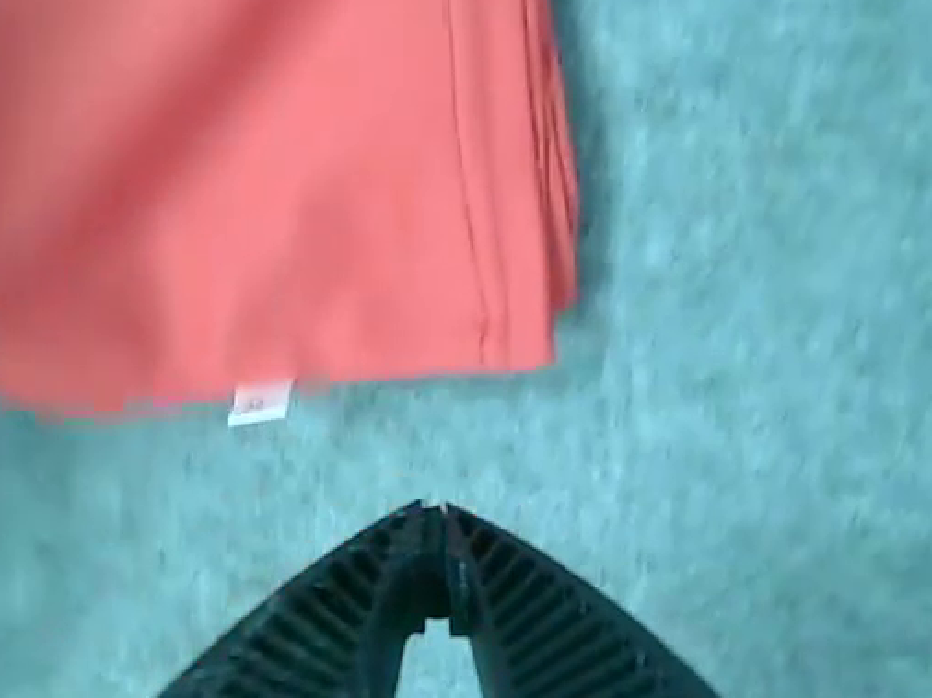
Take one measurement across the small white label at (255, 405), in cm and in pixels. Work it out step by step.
Real size ≈ 1.6 cm
Endpoints: (231, 409), (288, 401)
Apparent size = √((288 − 231)² + (409 − 401)²) = 58 px
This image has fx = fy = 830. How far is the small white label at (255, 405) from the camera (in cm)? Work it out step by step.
Depth = focal length × real size ÷ apparent size = 830 × 1.6 ÷ 58 = 22.9 cm
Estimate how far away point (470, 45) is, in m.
0.20
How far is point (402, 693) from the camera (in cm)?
26.2
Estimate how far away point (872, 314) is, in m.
0.23
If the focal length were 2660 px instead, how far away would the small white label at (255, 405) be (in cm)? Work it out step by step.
Depth = focal length × real size ÷ apparent size = 2660 × 1.6 ÷ 58 = 73.4 cm
